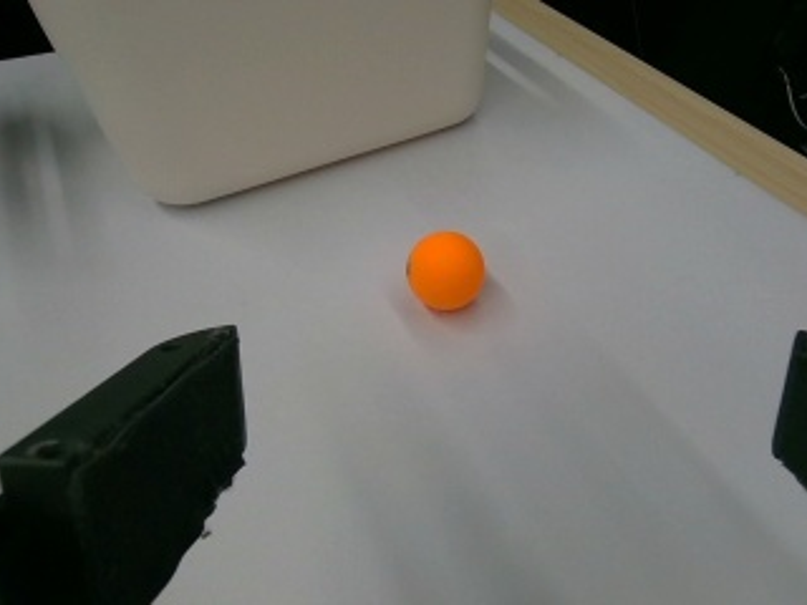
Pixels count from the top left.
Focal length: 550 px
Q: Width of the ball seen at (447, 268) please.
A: ~0.039 metres.
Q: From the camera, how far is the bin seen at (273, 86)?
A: ~0.306 metres.
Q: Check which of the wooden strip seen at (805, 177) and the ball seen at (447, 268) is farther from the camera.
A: The wooden strip.
